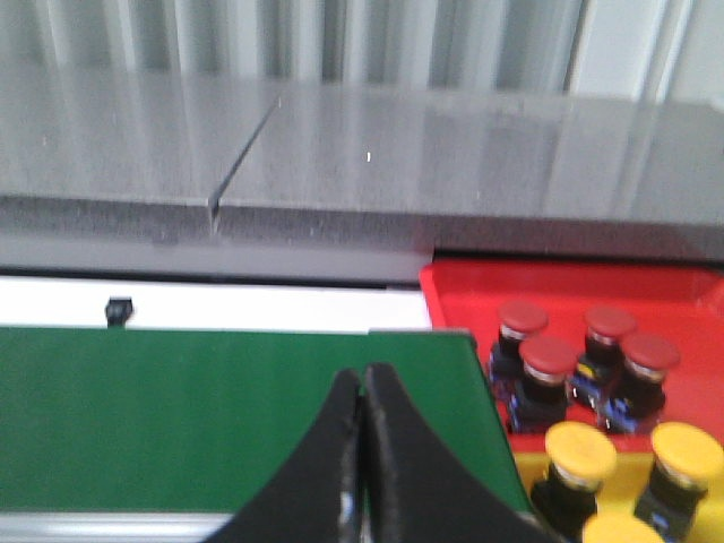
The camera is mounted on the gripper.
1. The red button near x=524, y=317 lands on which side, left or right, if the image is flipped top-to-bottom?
right
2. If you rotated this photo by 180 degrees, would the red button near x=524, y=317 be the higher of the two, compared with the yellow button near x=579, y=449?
no
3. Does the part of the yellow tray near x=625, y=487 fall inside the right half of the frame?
yes
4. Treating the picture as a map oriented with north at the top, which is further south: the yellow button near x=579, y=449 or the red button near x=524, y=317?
the yellow button
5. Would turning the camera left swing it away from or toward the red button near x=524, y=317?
away from
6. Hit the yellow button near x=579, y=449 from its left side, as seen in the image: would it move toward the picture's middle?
no
